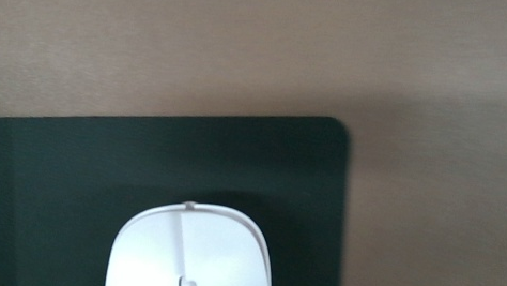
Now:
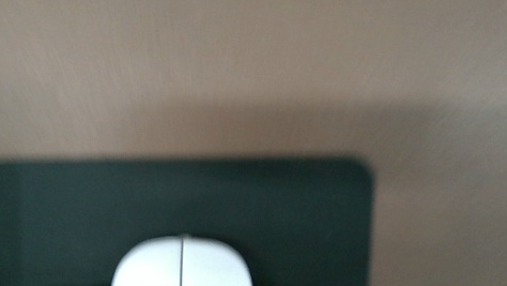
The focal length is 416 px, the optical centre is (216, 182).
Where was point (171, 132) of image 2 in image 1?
[159, 94]
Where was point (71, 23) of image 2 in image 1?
out of view
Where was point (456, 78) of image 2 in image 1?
[433, 46]
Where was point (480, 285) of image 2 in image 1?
[453, 247]
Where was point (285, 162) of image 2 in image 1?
[267, 125]
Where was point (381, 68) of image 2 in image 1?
[361, 35]
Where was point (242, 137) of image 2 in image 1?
[226, 101]
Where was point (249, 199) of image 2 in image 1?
[233, 161]
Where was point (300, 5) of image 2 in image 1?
out of view
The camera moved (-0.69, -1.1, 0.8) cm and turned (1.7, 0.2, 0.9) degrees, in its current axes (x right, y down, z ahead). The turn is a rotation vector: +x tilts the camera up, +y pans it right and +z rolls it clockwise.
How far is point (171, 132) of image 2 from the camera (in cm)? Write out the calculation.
Same point in image 1: (159, 94)
Lens distortion: small
Without the rotation = (159, 94) rotated by (-1.7, -0.2, -0.9) degrees = (157, 108)
Disparity in y = 108 - 132 = -24 px
Pixels from centre = 108 - 182 = -74 px
Depth = (focal length * move down - pixels from centre * move ahead) / disparity = (416 * (-1.1) - (-74) * 0.8) / (-24) = (-457.6 - (-59.2)) / (-24) = -398.4 / (-24) = 16.6 cm
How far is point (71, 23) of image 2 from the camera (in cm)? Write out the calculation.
Same point in image 1: out of view, so can't triangulate
Depth ~ 15.8 cm
